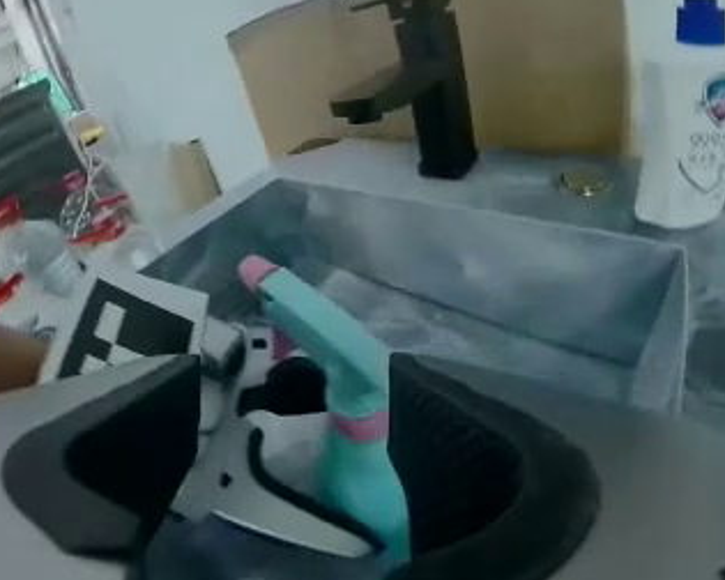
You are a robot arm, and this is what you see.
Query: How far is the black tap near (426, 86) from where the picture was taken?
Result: Somewhere near 0.239 metres.
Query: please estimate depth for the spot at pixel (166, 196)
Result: About 1.033 metres.
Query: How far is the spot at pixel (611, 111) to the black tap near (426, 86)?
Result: Close to 0.194 metres.
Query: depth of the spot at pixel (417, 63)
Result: Estimated at 0.244 metres.
